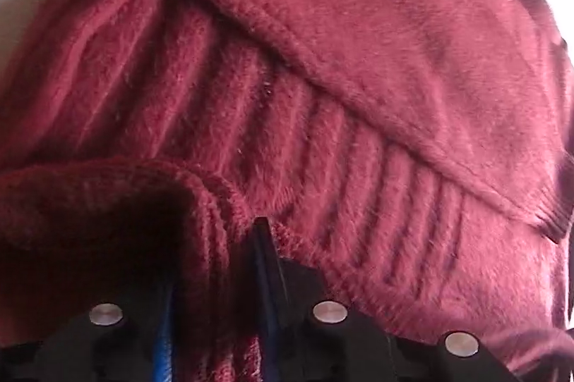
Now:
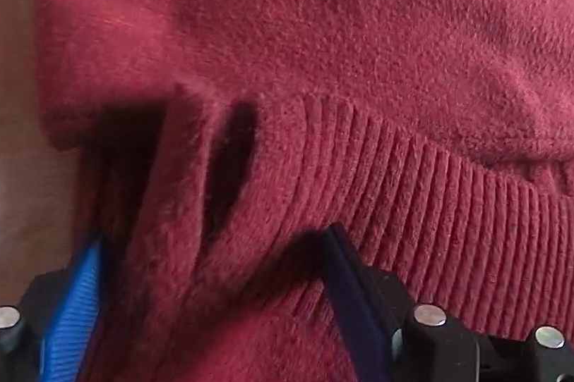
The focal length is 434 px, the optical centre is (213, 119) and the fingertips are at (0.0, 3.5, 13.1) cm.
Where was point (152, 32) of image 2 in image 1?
out of view
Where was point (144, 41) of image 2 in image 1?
out of view
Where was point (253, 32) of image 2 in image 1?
out of view
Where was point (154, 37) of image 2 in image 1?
out of view
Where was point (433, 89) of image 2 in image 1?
[376, 59]
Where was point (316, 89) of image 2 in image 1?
[295, 2]
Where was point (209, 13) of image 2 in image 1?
out of view
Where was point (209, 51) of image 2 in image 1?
out of view
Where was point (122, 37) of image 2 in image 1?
out of view
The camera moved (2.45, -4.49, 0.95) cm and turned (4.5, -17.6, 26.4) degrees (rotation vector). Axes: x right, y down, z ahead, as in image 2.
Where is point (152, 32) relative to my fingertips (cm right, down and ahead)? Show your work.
Match in image 1: out of view, so can't triangulate
Depth by eye ≈ 15.0 cm
Right of the camera = (x - centre x) * depth / focal length = (152 - 213) * 15.0 / 434 = -2.1 cm
Down from the camera = (y - centre y) * depth / focal length = (32 - 119) * 15.0 / 434 = -3.0 cm
Offset = (right, down, depth) - fingertips = (-2.1, -3.0, 15.0) - (0.0, 3.5, 13.1) = (-2.1, -6.5, 1.9) cm
Between the fingers? no
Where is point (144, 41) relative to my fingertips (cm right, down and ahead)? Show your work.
Match in image 1: out of view, so can't triangulate
Depth by eye ≈ 14.6 cm
Right of the camera = (x - centre x) * depth / focal length = (144 - 213) * 14.6 / 434 = -2.3 cm
Down from the camera = (y - centre y) * depth / focal length = (41 - 119) * 14.6 / 434 = -2.6 cm
Offset = (right, down, depth) - fingertips = (-2.3, -2.6, 14.6) - (0.0, 3.5, 13.1) = (-2.3, -6.1, 1.5) cm
Between the fingers? no
